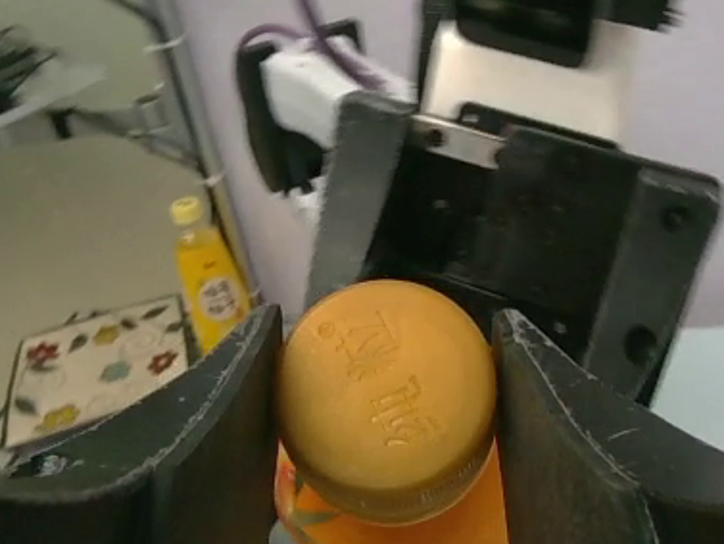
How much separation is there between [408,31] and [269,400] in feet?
2.183

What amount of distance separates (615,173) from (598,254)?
2.1 cm

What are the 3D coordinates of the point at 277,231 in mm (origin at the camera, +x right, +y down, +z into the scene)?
(-99, -48, 894)

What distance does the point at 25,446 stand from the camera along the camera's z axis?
838 millimetres

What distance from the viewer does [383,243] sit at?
0.213 meters

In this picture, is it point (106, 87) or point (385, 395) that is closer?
point (385, 395)

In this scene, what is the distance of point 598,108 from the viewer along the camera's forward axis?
20.4 centimetres

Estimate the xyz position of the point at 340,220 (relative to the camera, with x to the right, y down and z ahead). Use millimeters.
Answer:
(-6, -14, 206)

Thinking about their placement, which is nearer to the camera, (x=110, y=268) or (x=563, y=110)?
(x=563, y=110)

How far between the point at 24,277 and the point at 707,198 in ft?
3.743

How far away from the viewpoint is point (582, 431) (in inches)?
3.33

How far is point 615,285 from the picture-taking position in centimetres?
18.3

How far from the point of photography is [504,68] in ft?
0.684

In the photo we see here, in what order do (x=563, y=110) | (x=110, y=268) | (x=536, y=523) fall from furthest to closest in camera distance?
(x=110, y=268) > (x=563, y=110) > (x=536, y=523)

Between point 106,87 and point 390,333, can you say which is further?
point 106,87

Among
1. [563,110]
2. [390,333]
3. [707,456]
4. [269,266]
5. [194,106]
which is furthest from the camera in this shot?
[269,266]

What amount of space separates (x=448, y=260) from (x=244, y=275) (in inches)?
27.84

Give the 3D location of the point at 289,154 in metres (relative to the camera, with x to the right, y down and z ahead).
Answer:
(-0.054, -0.088, 0.562)

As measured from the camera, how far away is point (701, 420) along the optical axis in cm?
70.8

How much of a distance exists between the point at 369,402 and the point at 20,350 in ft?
3.198

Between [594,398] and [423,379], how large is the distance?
3.5 cm

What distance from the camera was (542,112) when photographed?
20.8cm

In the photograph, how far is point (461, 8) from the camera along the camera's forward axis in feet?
0.646
